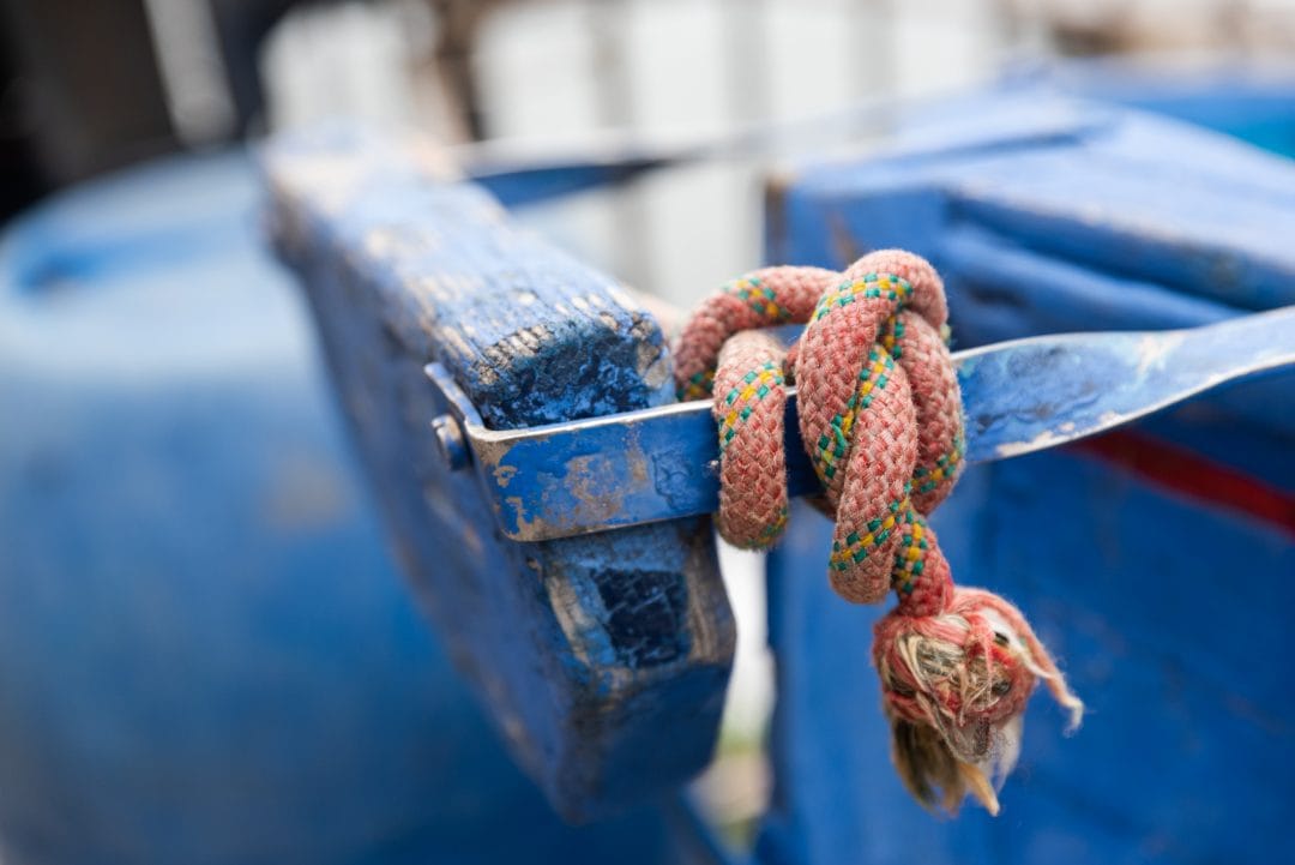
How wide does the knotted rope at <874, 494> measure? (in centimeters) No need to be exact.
About 6 centimeters.
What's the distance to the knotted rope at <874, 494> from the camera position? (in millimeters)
About 464 millimeters.
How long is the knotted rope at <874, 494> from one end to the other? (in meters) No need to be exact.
About 0.15 meters.
